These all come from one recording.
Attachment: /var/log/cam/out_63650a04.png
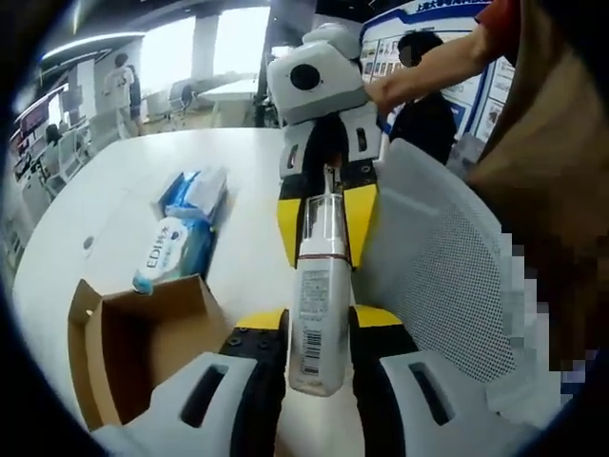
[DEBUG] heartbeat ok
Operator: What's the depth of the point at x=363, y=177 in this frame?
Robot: 12.2 centimetres, roughly.
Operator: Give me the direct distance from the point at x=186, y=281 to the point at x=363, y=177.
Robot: That's roughly 19.9 centimetres.
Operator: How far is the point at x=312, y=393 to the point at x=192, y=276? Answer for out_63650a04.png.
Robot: Just about 16.5 centimetres.
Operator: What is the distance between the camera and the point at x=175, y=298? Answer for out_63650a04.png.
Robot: 18.4 centimetres, roughly.
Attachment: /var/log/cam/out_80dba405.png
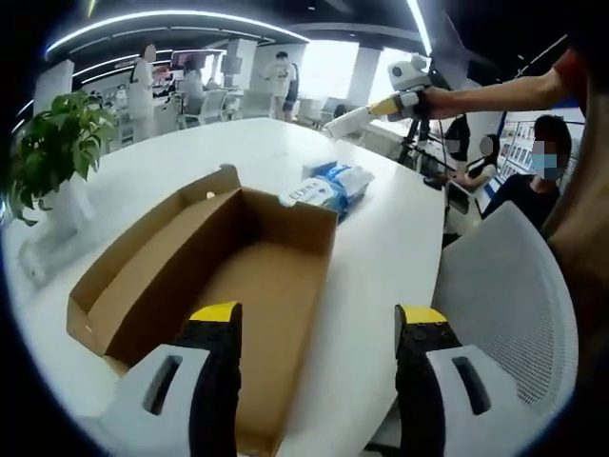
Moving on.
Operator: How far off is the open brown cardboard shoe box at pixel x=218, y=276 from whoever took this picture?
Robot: 25.5 centimetres, roughly.
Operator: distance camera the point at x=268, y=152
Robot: 67.1 centimetres or so.
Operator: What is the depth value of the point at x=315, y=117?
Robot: The depth is 408.8 centimetres.
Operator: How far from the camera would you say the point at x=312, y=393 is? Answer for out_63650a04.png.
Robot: 8.0 centimetres.
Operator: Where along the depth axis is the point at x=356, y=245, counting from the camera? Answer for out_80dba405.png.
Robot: About 37.3 centimetres from the camera.
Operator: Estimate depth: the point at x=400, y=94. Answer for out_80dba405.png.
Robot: Around 26.4 centimetres.
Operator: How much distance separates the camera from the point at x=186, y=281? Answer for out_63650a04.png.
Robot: 17.8 centimetres from the camera.
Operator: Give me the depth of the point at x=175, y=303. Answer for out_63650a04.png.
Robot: Close to 18.9 centimetres.
